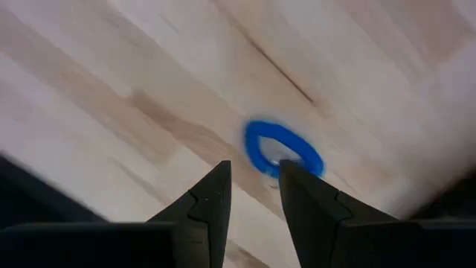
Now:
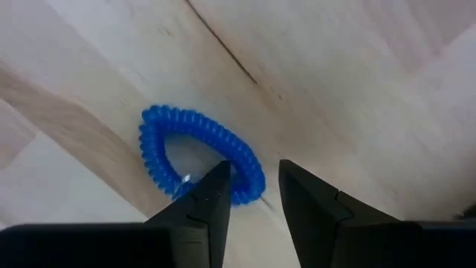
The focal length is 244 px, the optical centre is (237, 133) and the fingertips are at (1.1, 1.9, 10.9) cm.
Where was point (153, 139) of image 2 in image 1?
[254, 143]
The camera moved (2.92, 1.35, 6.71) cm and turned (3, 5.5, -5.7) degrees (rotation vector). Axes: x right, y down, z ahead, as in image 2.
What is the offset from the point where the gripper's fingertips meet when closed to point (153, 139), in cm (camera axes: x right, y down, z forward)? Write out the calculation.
In image 1: (254, 143)
Lens distortion: small
Corrected for the turn = (254, 143) rotated by (-3, -5.5, 5.7) degrees = (229, 156)
Shift in x = 229 - 153 = 76 px
Pixels from centre = 229 - 237 = -8 px
Depth = (focal length * move right - pixels from centre * move ahead) / shift = (244 * 2.92 - (-8) * 6.71) / 76 = (712.48 - (-53.68)) / 76 = 766.16 / 76 = 10.1 cm
Right of the camera = (x - centre x) * depth / focal length = (153 - 237) * 10.1 / 244 = -3.5 cm
Down from the camera = (y - centre y) * depth / focal length = (139 - 133) * 10.1 / 244 = 0.2 cm
Offset = (right, down, depth) - fingertips = (-3.5, 0.2, 10.1) - (1.1, 1.9, 10.9) = (-4.6, -1.7, -0.8) cm
Between the fingers? maybe
